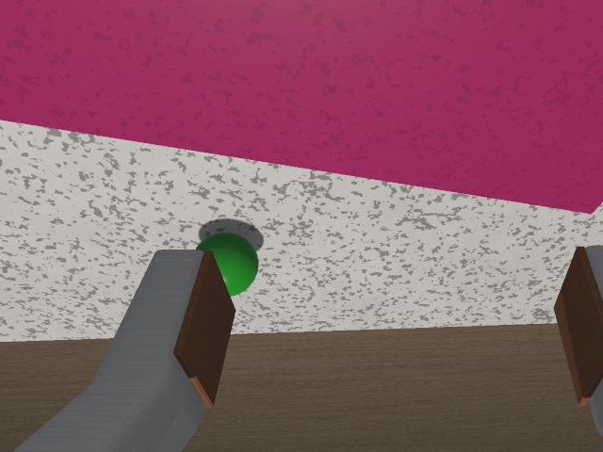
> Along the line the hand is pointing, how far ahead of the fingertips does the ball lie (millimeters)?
132 mm
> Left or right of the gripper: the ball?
Left
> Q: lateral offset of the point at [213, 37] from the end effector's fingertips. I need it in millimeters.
74 mm left
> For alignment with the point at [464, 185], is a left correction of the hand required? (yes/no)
No
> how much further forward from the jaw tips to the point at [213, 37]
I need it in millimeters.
148 mm
